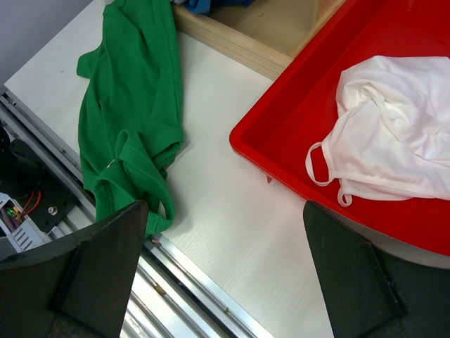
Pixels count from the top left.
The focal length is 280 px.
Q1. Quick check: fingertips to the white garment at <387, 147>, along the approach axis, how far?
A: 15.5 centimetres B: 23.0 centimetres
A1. A

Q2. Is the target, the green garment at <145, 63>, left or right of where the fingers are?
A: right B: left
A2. B

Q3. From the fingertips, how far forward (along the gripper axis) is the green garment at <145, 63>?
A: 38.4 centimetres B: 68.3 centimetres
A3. A

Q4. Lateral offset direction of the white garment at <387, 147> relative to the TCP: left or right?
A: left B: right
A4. B

